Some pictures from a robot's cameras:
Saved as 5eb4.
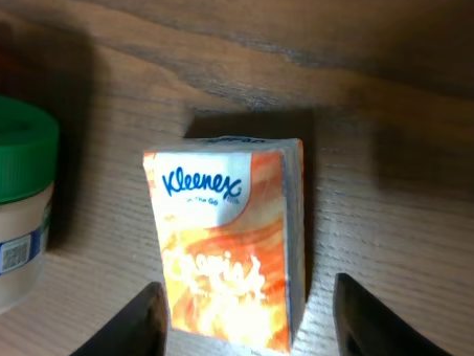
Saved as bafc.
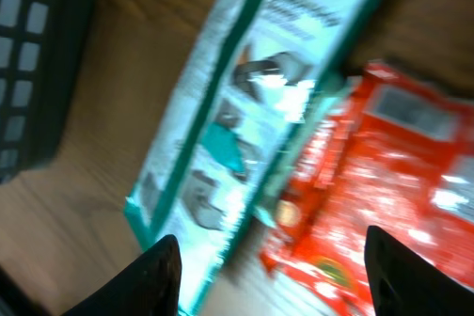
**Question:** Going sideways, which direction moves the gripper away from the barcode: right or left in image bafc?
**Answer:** left

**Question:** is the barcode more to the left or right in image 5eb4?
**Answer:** left

